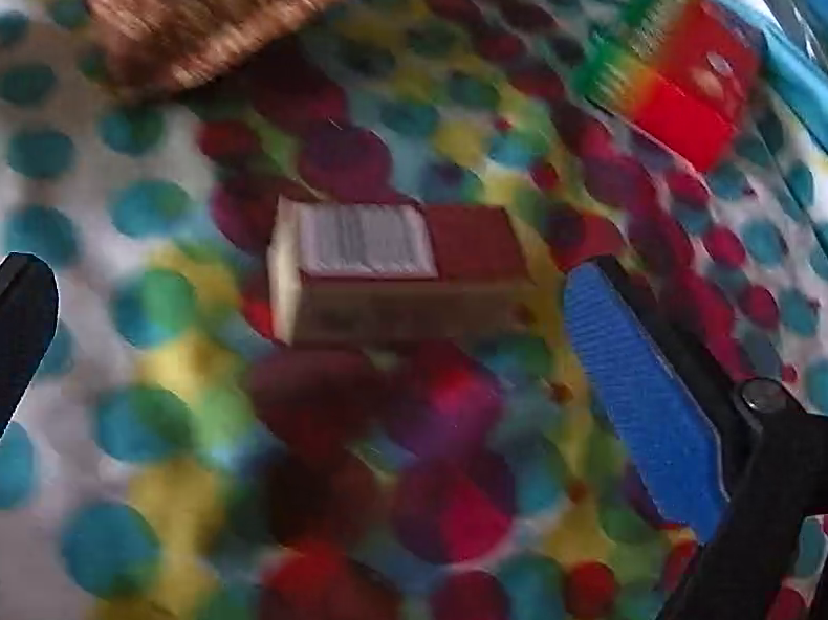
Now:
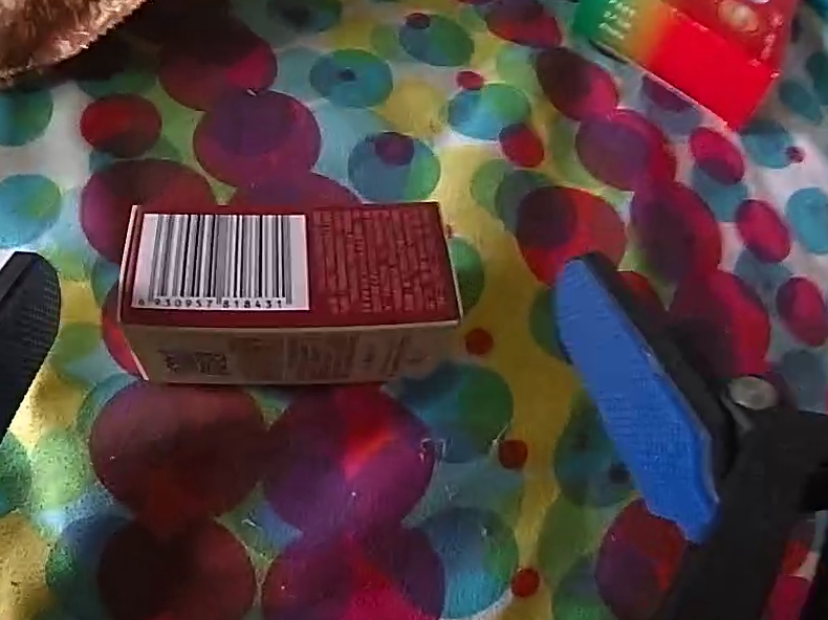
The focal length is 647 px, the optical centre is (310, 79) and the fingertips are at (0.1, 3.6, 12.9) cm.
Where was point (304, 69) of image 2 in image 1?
[374, 108]
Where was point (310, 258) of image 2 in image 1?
[431, 238]
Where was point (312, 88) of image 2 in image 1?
[383, 123]
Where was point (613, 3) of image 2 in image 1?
[608, 67]
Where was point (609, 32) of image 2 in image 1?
[604, 92]
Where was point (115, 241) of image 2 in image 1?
[248, 234]
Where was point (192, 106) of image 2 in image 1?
[287, 131]
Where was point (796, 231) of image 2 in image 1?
[750, 249]
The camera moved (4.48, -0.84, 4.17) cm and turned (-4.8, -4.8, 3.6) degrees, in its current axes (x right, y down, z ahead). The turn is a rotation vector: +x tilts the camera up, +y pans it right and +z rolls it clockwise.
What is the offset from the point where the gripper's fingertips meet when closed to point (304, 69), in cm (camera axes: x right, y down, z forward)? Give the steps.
Same point in image 1: (374, 108)
Lens distortion: small
Corrected for the turn = (374, 108) rotated by (4.8, 4.8, -3.6) degrees = (429, 48)
Shift in x = 429 - 304 = 125 px
Pixels from centre = 429 - 310 = 119 px
Depth = (focal length * move right - pixels from centre * move ahead) / shift = (647 * 4.48 - 119 * 4.17) / 125 = (2898.56 - 496.23) / 125 = 2402.33 / 125 = 19.2 cm
Right of the camera = (x - centre x) * depth / focal length = (304 - 310) * 19.2 / 647 = -0.2 cm
Down from the camera = (y - centre y) * depth / focal length = (69 - 79) * 19.2 / 647 = -0.3 cm
Offset = (right, down, depth) - fingertips = (-0.2, -0.3, 19.2) - (0.1, 3.6, 12.9) = (-0.3, -3.9, 6.3) cm
If I closed now, would that point be between the fingertips? no
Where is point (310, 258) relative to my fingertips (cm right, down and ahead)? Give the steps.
Same point in image 1: (431, 238)
Lens distortion: small
Corrected for the turn = (431, 238) rotated by (4.8, 4.8, -3.6) degrees = (494, 175)
Shift in x = 494 - 310 = 184 px
Pixels from centre = 494 - 310 = 184 px
Depth = (focal length * move right - pixels from centre * move ahead) / shift = (647 * 4.48 - 184 * 4.17) / 184 = (2898.56 - 767.28) / 184 = 2131.28 / 184 = 11.6 cm
Right of the camera = (x - centre x) * depth / focal length = (310 - 310) * 11.6 / 647 = 0.0 cm
Down from the camera = (y - centre y) * depth / focal length = (258 - 79) * 11.6 / 647 = 3.2 cm
Offset = (right, down, depth) - fingertips = (0.0, 3.2, 11.6) - (0.1, 3.6, 12.9) = (-0.1, -0.4, -1.3) cm
If I closed now, would that point be between the fingertips? yes
